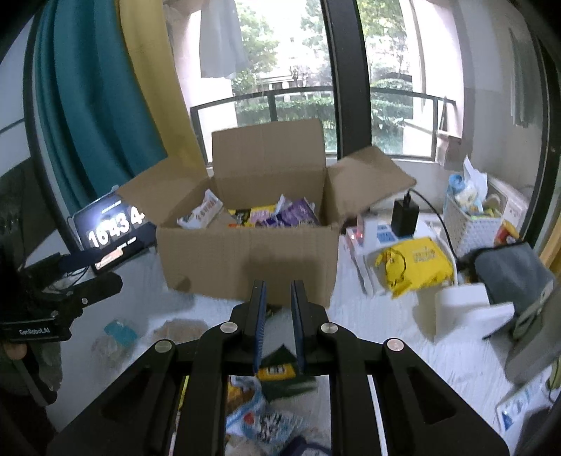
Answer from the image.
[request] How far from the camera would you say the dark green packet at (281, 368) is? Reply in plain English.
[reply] About 18.7 centimeters.
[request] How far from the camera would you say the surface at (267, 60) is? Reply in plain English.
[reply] About 134.3 centimeters.
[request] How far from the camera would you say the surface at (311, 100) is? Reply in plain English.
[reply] About 153.4 centimeters.
